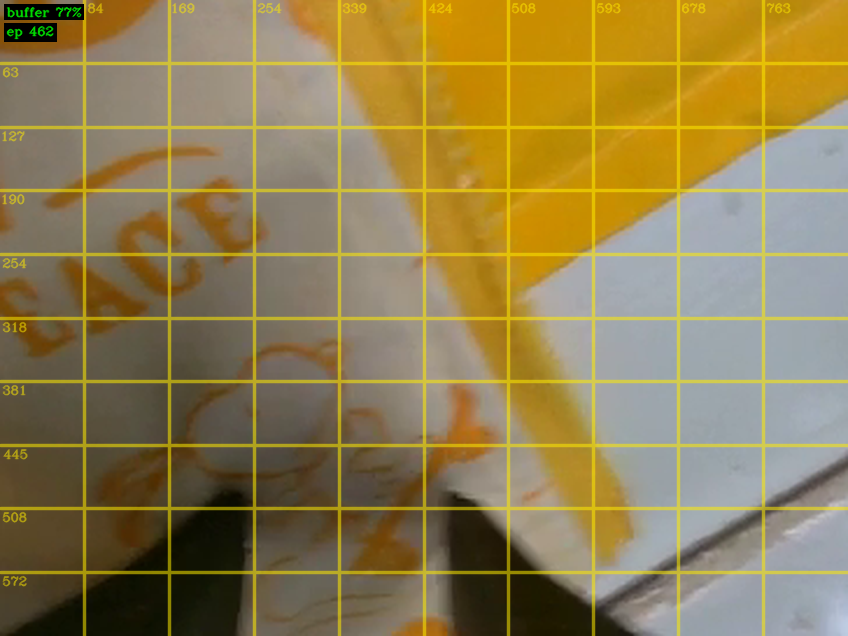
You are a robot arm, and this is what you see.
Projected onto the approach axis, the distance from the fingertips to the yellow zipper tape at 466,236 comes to 0.012 m.
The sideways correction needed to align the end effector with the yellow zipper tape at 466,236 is 0.018 m to the right.
